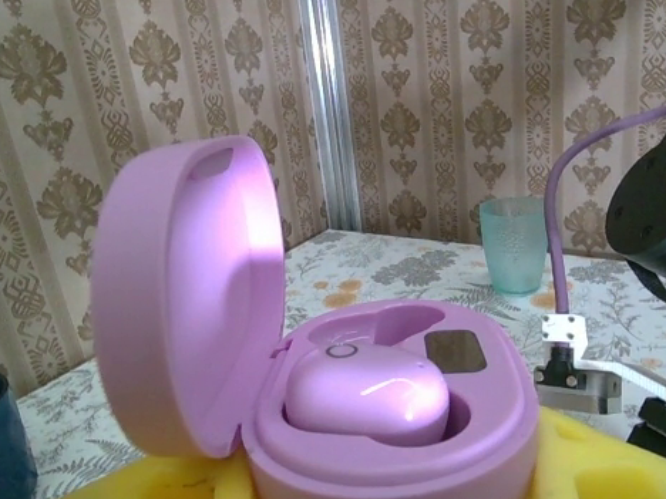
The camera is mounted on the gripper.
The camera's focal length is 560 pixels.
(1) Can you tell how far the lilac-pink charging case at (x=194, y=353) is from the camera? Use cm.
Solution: 7.7 centimeters
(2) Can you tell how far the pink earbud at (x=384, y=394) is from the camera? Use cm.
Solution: 6.6 centimeters
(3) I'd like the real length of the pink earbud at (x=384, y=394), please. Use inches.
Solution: 0.8 inches
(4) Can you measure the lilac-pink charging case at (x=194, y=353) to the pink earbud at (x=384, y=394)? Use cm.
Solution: 2.9 centimeters
